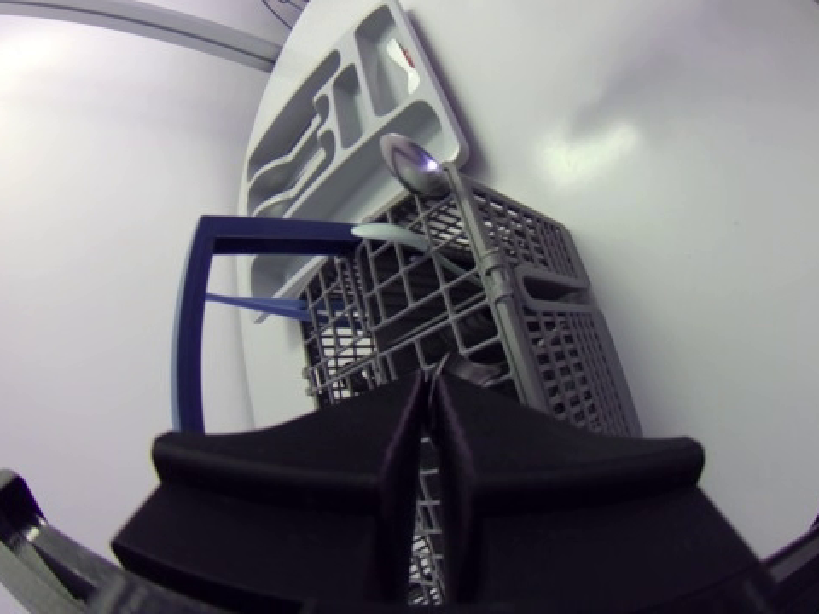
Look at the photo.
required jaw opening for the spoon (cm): 2
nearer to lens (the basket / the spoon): spoon
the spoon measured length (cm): 4
